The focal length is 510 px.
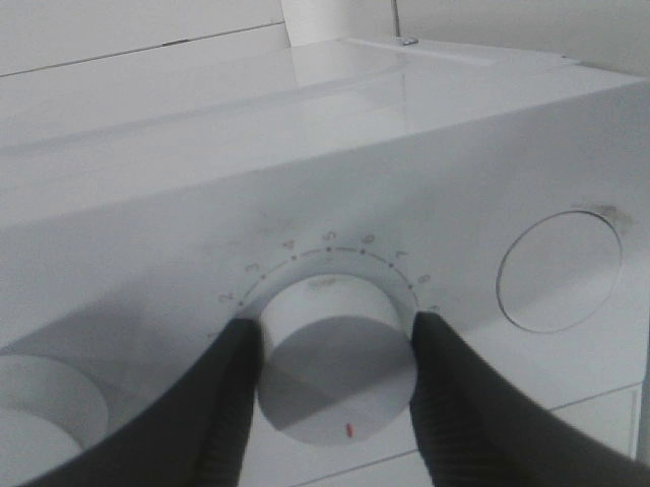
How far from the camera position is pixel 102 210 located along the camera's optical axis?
0.348ft

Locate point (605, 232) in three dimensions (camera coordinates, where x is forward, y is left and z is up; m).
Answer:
(0.128, -0.070, -0.002)

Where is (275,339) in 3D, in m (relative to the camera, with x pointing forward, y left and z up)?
(0.106, 0.010, -0.024)

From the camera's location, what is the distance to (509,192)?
12.0cm

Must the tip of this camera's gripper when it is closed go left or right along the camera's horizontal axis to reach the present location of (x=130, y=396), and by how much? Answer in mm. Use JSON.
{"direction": "left", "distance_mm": 47}

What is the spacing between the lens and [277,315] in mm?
111

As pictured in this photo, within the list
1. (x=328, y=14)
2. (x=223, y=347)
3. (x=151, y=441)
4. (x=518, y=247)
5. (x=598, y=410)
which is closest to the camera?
(x=151, y=441)

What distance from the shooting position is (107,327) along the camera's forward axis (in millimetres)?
115

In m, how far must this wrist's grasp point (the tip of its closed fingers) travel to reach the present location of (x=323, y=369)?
0.013

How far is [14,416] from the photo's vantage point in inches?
4.05

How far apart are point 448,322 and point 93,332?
8.5 cm

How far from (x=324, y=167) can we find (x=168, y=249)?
0.124 feet

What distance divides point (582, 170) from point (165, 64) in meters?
0.761

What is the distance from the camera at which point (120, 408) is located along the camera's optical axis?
123mm

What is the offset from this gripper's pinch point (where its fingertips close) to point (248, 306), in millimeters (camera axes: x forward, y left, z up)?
(-4, 18, 12)

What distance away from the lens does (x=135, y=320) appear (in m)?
0.115

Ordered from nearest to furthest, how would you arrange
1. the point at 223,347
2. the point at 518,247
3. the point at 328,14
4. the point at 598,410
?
1. the point at 223,347
2. the point at 518,247
3. the point at 598,410
4. the point at 328,14

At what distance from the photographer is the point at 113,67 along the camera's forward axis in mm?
761

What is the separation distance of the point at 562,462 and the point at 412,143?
68mm

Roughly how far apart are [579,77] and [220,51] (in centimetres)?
73.8

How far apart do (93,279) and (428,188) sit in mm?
76

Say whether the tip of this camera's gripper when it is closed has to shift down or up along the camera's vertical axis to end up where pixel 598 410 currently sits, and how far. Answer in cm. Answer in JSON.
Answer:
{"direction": "down", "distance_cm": 2.4}

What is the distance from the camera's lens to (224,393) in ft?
0.297

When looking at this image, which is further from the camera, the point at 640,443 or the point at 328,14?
the point at 328,14

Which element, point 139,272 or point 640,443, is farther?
point 640,443

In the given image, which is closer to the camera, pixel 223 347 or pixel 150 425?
pixel 150 425

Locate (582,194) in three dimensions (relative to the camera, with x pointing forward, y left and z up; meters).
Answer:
(0.123, -0.062, 0.007)
